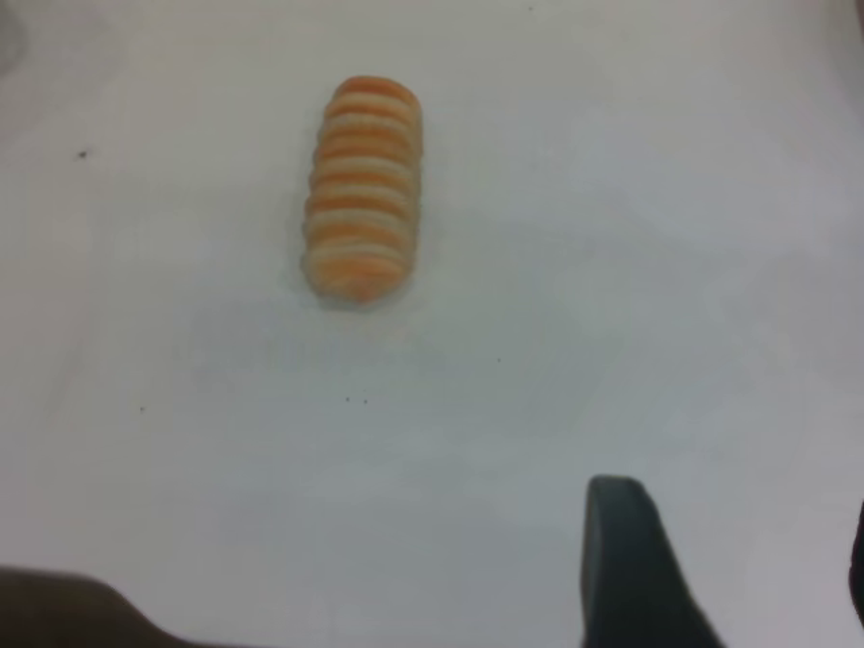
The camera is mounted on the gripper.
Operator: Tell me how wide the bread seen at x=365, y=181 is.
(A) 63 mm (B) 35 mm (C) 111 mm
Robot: A
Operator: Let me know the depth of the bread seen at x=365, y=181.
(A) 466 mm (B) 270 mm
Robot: A
